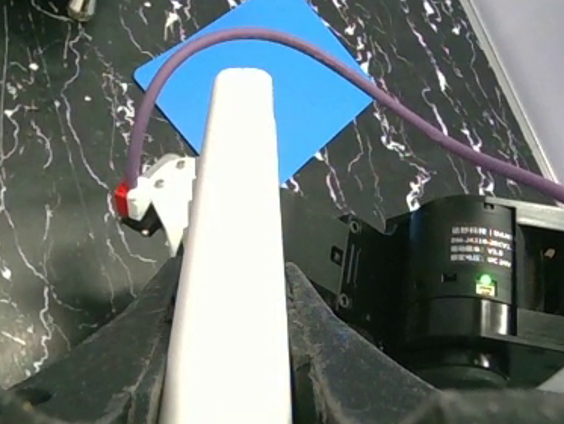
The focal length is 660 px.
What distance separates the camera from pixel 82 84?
0.528 meters

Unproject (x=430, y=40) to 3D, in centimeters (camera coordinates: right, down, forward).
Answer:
(18.3, -21.4, 81.7)

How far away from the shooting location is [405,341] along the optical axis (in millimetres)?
279

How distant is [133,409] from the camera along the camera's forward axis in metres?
0.076

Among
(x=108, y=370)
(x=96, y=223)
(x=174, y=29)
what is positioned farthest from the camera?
(x=174, y=29)

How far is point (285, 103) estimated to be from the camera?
631 millimetres

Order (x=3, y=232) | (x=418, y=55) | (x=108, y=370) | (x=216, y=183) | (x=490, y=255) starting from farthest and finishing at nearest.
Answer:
(x=418, y=55) → (x=3, y=232) → (x=490, y=255) → (x=216, y=183) → (x=108, y=370)

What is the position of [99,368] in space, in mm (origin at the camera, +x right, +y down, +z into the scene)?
(-24, 21, 85)

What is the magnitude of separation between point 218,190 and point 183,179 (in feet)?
0.876

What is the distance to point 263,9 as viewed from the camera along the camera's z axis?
2.162 ft

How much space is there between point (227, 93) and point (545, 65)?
0.840 meters

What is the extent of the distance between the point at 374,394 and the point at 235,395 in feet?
0.054

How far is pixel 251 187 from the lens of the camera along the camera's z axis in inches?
4.78

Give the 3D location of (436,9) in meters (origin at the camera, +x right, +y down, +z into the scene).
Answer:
(0.199, -0.261, 0.848)

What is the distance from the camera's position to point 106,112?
0.531 metres

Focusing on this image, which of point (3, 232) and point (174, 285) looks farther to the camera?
point (3, 232)

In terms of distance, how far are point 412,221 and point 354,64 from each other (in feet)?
1.382

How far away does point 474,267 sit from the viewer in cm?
27.3

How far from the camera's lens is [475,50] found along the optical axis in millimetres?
863

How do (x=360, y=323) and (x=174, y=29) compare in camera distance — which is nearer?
(x=360, y=323)

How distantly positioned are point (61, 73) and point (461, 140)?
1.533ft

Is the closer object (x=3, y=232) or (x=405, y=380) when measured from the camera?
(x=405, y=380)

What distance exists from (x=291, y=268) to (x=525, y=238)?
0.176 metres
